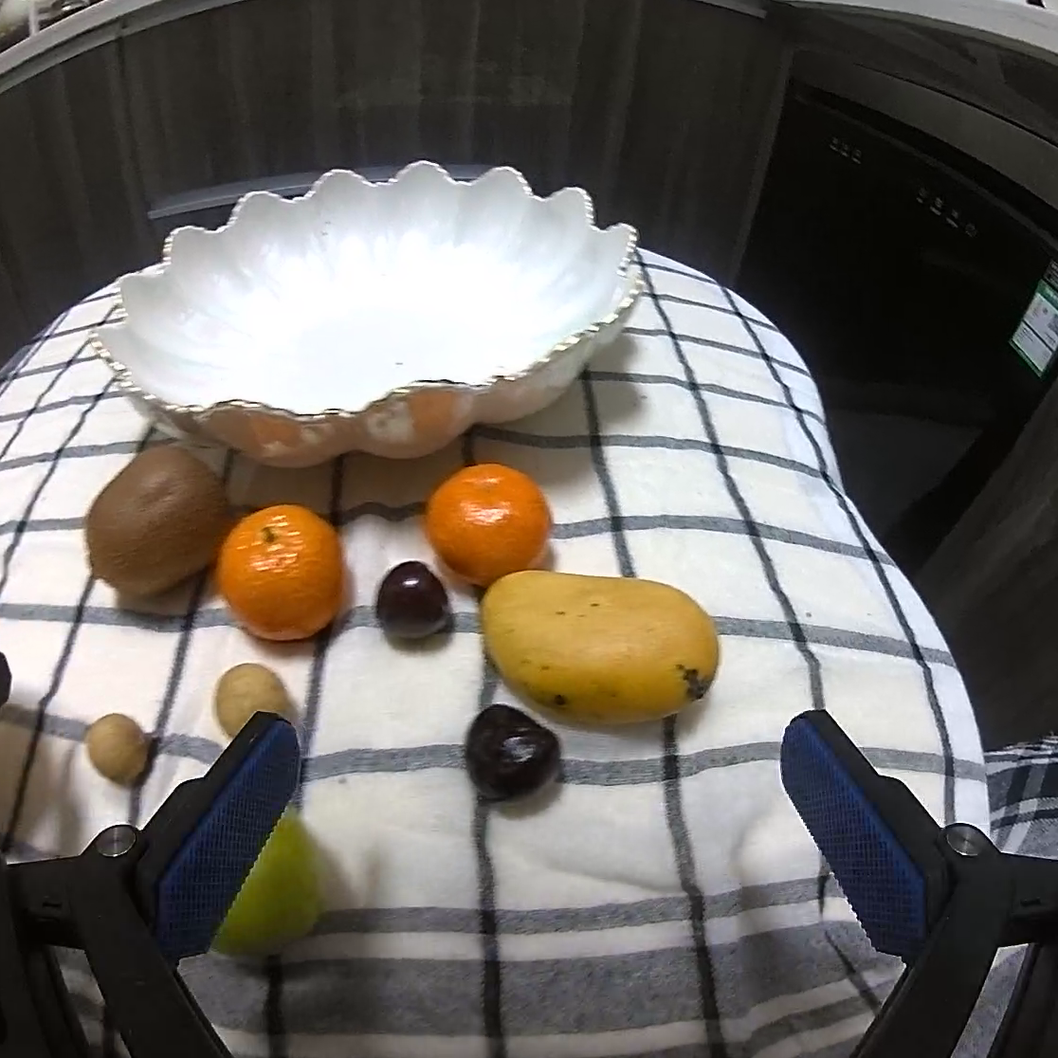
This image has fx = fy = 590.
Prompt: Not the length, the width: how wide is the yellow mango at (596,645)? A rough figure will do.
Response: 0.05 m

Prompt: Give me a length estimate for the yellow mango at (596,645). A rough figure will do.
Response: 0.07 m

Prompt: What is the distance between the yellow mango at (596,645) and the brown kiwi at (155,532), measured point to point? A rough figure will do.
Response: 0.16 m

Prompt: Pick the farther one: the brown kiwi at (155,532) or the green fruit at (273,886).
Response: The brown kiwi

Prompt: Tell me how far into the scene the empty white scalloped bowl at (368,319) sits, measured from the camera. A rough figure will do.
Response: 0.32 m

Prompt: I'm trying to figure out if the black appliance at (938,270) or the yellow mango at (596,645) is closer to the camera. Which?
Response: The yellow mango

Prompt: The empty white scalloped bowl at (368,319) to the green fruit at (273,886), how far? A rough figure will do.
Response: 0.31 m

